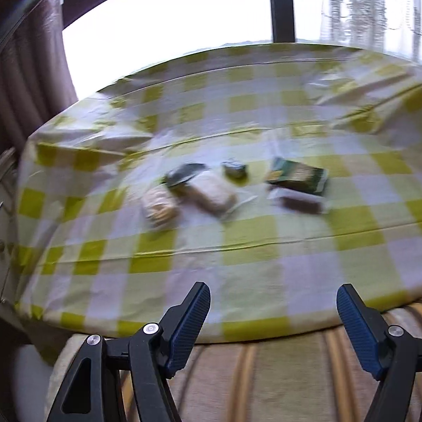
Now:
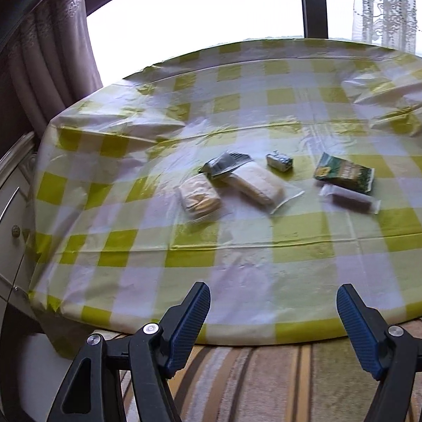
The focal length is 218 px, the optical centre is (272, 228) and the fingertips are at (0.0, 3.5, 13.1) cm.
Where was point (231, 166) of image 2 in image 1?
[187, 175]
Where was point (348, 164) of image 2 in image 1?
[301, 166]
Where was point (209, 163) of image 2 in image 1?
[169, 174]
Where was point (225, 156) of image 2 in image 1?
[183, 167]
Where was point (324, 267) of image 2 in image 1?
[270, 268]
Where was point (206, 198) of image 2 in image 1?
[165, 207]
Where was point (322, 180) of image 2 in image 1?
[274, 184]
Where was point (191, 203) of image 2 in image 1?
[151, 212]
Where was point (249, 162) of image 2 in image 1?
[205, 171]
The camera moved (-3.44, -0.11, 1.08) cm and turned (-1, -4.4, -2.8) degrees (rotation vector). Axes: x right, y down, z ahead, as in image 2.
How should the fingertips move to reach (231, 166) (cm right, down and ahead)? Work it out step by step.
In image 1: (187, 175)
Lens distortion: too large to triangulate
Estimated depth ≈ 25.9 cm
Right of the camera ≈ -5.1 cm
Down from the camera ≈ -7.7 cm
Offset = (right, down, depth) − fingertips = (-5.1, -7.7, 25.9) − (0.0, 3.5, 13.1) = (-5.1, -11.2, 12.8) cm
Between the fingers? no
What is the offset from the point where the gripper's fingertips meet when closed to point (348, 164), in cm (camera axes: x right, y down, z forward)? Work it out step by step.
In image 1: (301, 166)
Lens distortion: too large to triangulate
Estimated depth ≈ 25.3 cm
Right of the camera ≈ 9.5 cm
Down from the camera ≈ -8.0 cm
Offset = (right, down, depth) − fingertips = (9.5, -8.0, 25.3) − (0.0, 3.5, 13.1) = (9.5, -11.5, 12.2) cm
Between the fingers? no
